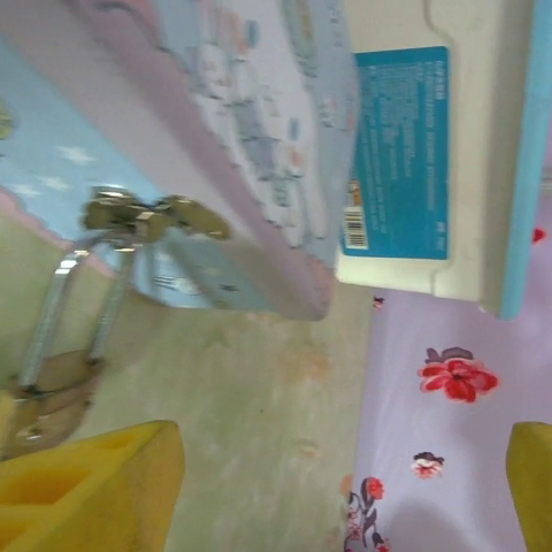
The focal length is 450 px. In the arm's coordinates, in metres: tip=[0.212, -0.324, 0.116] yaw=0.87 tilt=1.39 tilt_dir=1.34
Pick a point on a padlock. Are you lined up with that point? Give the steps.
Padlock: pixel (38, 397)
Where the gripper would land if it went straight down: (21, 387)
Gap right in the image ≈ 0.005 m
Gap up in the image ≈ -0.004 m
Image right, in the arm's axes = (cos(yaw), sin(yaw)) = (cos(0.87), sin(0.87)) = (0.645, 0.764)
Image up, in the arm's axes = (-sin(yaw), cos(yaw)) = (-0.764, 0.645)
Move = gap right × image right + gap up × image up = 0.005 × (0.645, 0.764) + (-0.004) × (-0.764, 0.645) = (0.006, 0.001) m
New position = tip + move = (0.212, -0.324) + (0.006, 0.001) = (0.218, -0.323) m
Distance to move = √(0.006² + 0.001²) = 0.006 m
Lined up (within 0.02 m)? 0.006 < 0.02, so yes
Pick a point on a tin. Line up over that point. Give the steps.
Tin: pixel (201, 138)
Where the gripper would land if it went straight down: (21, 387)
Gap right in the image ≈ -0.006 m (measured parallel to the ground, though from here the point appears right of the landing spot)
Gap up in the image ≈ 0.058 m
Image right, in the arm's axes = (cos(yaw), sin(yaw)) = (cos(0.87), sin(0.87)) = (0.645, 0.764)
Image up, in the arm's axes = (-sin(yaw), cos(yaw)) = (-0.764, 0.645)
Move = gap right × image right + gap up × image up = -0.006 × (0.645, 0.764) + 0.058 × (-0.764, 0.645) = (-0.048, 0.033) m
New position = tip + move = (0.212, -0.324) + (-0.048, 0.033) = (0.164, -0.291) m
Distance to move = √((-0.048)² + 0.033²) = 0.058 m
Lined up already (within 0.02 m)? 0.058 ≥ 0.02, so no
